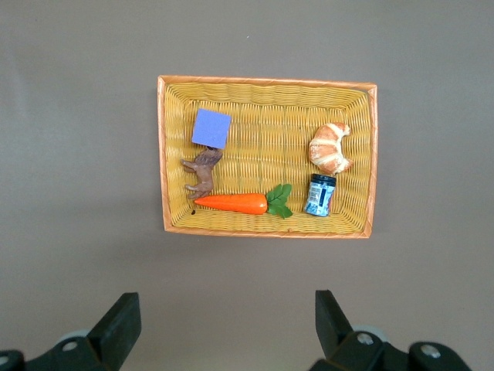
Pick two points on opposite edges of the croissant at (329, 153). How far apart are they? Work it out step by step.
Actual span ≈ 9.4 cm
Edges: (328, 124), (331, 173)
Span in pixels = √((331 − 328)² + (173 − 124)²) = 49 px
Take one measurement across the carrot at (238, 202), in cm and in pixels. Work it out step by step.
Actual span ≈ 17.7 cm
Edges: (196, 203), (286, 201)
Span in pixels = √((286 − 196)² + (203 − 201)²) = 90 px
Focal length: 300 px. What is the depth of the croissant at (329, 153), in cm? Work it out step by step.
Depth = focal length × actual span ÷ span in pixels = 300 × 9.4 ÷ 49 = 57.6 cm
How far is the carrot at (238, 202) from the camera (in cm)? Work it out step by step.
Depth = focal length × actual span ÷ span in pixels = 300 × 17.7 ÷ 90 = 59.0 cm
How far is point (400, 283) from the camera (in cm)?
64.4
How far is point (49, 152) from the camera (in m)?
0.598
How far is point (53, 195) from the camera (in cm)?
60.8
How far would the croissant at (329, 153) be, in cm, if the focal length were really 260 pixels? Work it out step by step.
Depth = focal length × actual span ÷ span in pixels = 260 × 9.4 ÷ 49 = 49.9 cm
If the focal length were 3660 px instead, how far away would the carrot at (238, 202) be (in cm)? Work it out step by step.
Depth = focal length × actual span ÷ span in pixels = 3660 × 17.7 ÷ 90 = 719.8 cm
